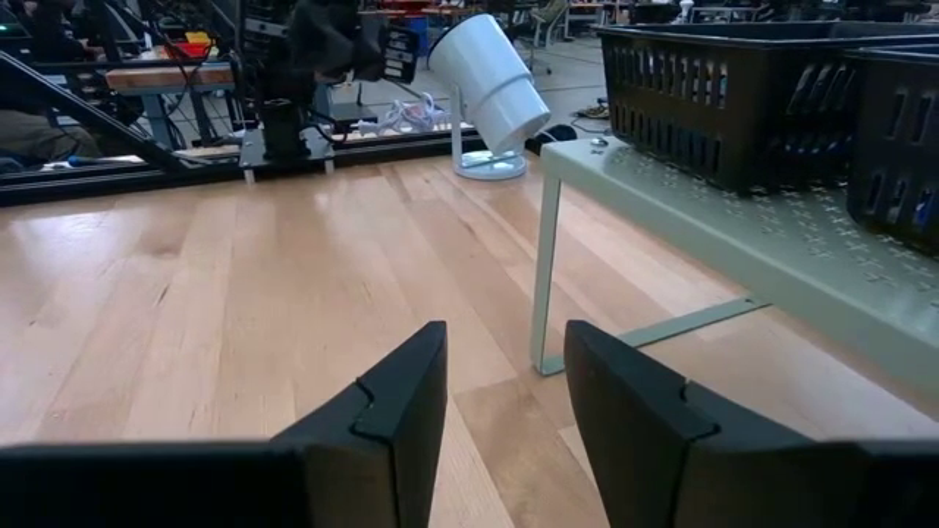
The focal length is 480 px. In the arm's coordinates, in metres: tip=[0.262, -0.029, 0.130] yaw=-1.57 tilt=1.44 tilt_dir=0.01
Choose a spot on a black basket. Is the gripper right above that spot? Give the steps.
Black basket: at (895, 169)
Where the gripper would land: below the image
Gap right in the image: about 0.114 m
Gap up in the image: about 0.047 m
Image right, in the arm's axes = (cos(yaw), sin(yaw)) = (cos(-1.57), sin(-1.57)) = (0.001, -1.000)
Image up, in the arm's axes = (-sin(yaw), cos(yaw)) = (1.000, 0.001)
Move = gap right * image right + gap up * image up = 0.114 * (0.001, -1.000) + 0.047 * (1.000, 0.001) = (0.047, -0.114) m
Goal = tip + move = (0.262, -0.029) + (0.047, -0.114) = (0.309, -0.143) m
Length of the move = sqrt(0.047^2 + (-0.114)^2) = 0.123 m
Lined up (within 0.02 m)? 0.123 >= 0.02, so no
